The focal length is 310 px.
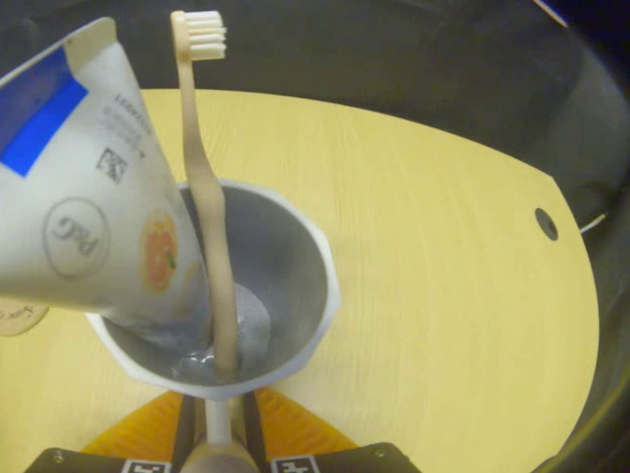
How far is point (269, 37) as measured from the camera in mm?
305

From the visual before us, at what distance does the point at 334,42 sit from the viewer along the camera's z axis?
30.9 centimetres

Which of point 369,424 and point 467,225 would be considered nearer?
point 369,424

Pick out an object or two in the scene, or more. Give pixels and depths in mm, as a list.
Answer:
- cup (308,277): 110 mm
- toothbrush (207,185): 95 mm
- toothpaste tube (46,194): 28 mm
- coaster (9,314): 128 mm
- bench (439,277): 249 mm

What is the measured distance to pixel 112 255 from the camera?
42mm

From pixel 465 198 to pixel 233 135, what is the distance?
27.5 cm

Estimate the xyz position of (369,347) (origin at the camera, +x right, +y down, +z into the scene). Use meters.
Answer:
(0.043, 0.086, 0.200)

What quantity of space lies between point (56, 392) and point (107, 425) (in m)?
0.045

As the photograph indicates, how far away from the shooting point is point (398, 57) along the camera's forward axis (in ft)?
1.046

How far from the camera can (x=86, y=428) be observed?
0.365 ft

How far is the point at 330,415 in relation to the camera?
0.166 meters

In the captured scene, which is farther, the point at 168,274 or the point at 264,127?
the point at 264,127

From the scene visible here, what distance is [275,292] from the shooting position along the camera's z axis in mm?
147

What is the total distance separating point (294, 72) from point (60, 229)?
40.4cm

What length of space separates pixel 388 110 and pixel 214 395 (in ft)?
1.427

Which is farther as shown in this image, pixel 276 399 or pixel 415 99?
pixel 415 99

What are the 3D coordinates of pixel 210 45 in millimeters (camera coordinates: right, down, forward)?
(-26, -69, 73)

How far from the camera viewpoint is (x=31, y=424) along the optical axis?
0.093m
